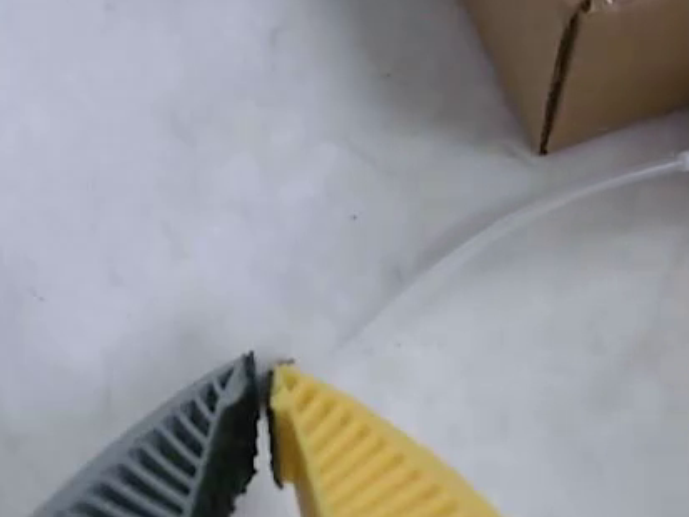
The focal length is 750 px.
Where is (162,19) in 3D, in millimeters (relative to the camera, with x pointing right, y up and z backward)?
(-51, 67, -208)

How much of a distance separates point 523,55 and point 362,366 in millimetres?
73

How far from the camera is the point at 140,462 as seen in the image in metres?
0.105

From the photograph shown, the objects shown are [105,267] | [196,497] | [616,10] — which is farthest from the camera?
[105,267]

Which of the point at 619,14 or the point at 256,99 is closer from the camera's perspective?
the point at 619,14

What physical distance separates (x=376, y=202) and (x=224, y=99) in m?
0.051

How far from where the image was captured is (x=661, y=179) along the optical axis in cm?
17.1

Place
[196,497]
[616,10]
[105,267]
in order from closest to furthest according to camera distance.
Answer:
[196,497]
[616,10]
[105,267]

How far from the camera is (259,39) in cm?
20.0

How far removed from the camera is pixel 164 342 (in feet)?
0.570

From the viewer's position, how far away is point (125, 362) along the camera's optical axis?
174mm

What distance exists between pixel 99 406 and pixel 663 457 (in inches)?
4.70

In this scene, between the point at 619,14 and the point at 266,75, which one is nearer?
the point at 619,14

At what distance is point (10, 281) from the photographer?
18.7cm

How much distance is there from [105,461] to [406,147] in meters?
0.107

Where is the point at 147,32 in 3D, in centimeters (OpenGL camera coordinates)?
(-5.5, 6.3, -20.7)

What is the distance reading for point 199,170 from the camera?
0.189 m

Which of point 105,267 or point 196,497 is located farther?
point 105,267

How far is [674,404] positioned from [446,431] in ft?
0.147

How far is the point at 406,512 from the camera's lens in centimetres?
9.7

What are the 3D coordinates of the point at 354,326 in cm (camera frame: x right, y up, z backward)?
(0.2, -1.5, -16.6)

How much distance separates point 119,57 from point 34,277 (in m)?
0.065

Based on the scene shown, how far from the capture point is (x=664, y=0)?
127mm
